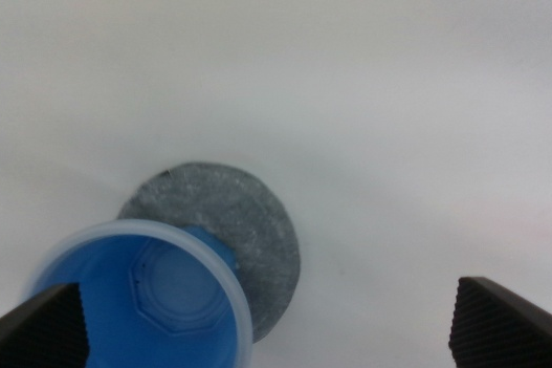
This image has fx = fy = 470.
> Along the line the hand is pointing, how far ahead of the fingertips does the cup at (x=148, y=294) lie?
90 millimeters.
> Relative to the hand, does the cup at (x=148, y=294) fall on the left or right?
Left.
